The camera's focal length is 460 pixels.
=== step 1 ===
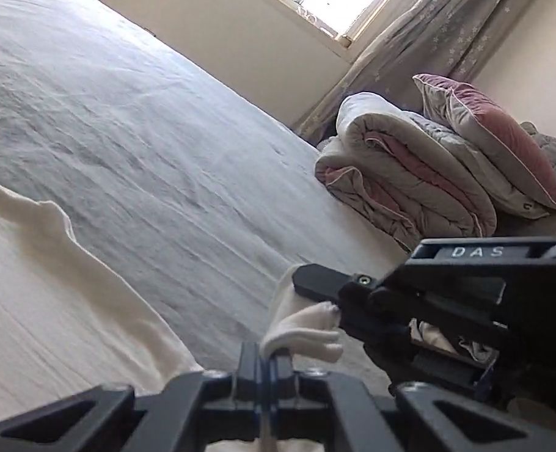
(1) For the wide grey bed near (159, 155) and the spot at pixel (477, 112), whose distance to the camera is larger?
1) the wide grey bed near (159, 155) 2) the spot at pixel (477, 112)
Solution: 2) the spot at pixel (477, 112)
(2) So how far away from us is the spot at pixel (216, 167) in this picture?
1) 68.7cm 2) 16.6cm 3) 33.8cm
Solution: 1) 68.7cm
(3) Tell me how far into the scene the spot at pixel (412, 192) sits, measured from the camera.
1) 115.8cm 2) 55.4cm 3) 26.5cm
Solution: 1) 115.8cm
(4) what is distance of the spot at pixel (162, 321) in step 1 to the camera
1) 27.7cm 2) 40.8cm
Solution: 1) 27.7cm
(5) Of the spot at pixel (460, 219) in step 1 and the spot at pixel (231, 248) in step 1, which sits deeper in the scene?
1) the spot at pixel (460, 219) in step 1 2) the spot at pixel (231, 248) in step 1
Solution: 1) the spot at pixel (460, 219) in step 1
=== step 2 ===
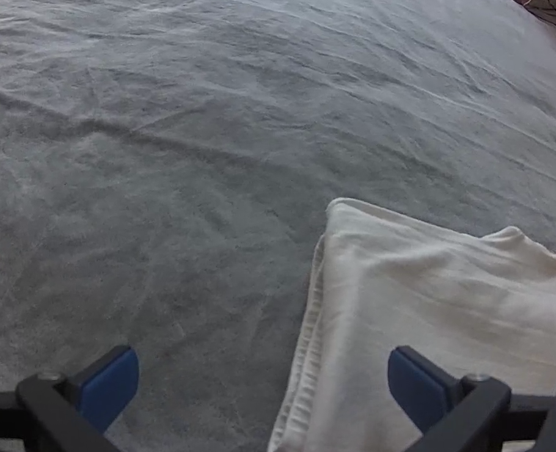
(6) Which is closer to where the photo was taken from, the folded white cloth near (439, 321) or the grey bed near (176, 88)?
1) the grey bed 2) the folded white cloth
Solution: 2) the folded white cloth
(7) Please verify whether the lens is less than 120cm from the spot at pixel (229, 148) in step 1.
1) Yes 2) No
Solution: 1) Yes
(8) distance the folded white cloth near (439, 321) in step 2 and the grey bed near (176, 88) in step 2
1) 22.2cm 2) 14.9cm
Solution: 1) 22.2cm
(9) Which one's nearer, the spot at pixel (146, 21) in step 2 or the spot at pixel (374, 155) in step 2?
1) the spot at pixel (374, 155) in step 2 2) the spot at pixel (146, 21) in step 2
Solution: 1) the spot at pixel (374, 155) in step 2
